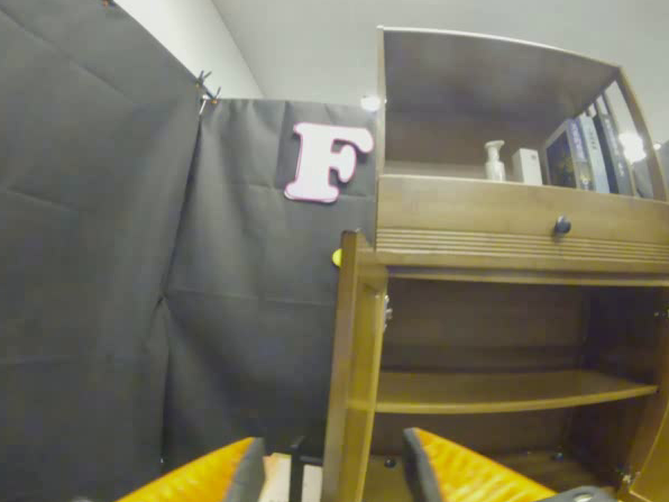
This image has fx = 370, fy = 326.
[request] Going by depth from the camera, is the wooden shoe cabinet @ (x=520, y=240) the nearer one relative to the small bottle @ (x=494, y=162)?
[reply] Yes
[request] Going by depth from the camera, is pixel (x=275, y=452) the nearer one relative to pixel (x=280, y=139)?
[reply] Yes
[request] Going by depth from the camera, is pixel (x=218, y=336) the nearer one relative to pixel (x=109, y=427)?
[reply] No
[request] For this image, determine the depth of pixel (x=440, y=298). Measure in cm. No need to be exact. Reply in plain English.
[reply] I'd estimate 86 cm.
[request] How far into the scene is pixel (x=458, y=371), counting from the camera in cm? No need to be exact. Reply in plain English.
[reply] That's 81 cm.
